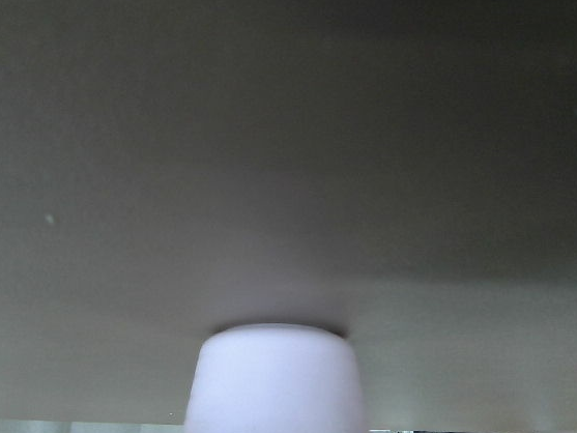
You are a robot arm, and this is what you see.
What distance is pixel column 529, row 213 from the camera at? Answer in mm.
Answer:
90 mm.
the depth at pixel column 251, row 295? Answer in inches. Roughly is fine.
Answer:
5 in.
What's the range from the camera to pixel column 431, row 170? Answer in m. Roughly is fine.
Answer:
0.08 m.
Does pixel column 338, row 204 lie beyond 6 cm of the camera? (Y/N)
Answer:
Y.
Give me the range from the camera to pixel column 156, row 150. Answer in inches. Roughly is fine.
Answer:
3 in.
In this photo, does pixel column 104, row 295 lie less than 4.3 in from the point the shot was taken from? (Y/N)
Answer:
N.
